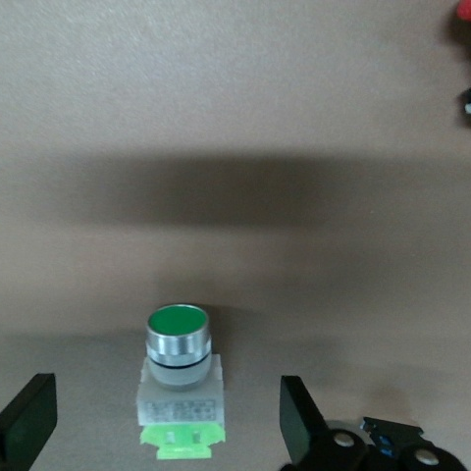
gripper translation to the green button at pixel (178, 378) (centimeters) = right: 0.4; up: 0.4; back: 0.2
